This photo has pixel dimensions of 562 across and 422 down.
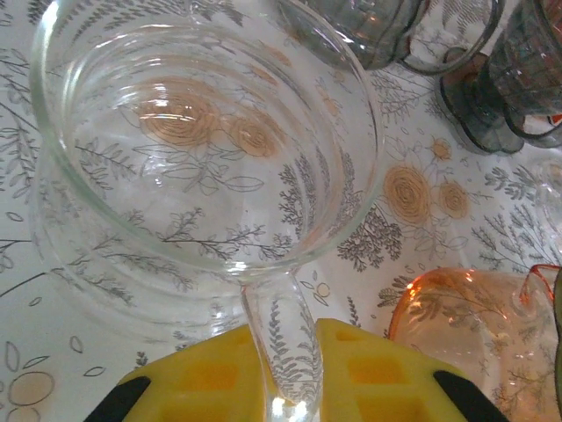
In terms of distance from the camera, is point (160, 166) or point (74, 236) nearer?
point (74, 236)

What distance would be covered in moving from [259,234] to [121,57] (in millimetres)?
108

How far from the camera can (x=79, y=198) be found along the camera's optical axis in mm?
138

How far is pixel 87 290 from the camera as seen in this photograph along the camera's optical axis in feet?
0.44

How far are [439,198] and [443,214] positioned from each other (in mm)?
11

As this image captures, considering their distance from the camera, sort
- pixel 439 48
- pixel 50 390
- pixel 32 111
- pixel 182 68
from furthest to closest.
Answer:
pixel 439 48 → pixel 182 68 → pixel 32 111 → pixel 50 390

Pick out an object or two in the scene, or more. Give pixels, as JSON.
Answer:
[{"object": "clear jug", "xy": [367, 154]}]

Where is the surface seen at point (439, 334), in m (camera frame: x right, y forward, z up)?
(0.092, 0.201, -0.073)

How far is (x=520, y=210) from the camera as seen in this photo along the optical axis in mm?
268

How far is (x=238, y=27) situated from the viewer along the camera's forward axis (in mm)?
197

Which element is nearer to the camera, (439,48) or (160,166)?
(160,166)

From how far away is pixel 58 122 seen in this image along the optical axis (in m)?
0.14

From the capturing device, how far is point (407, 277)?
20.2cm

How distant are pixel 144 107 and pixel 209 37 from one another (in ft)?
0.19

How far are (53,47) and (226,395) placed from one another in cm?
16.4

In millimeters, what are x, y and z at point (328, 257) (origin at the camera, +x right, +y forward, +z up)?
(24, 184, -24)

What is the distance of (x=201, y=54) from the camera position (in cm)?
18.4

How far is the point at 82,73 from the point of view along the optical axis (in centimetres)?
15.2
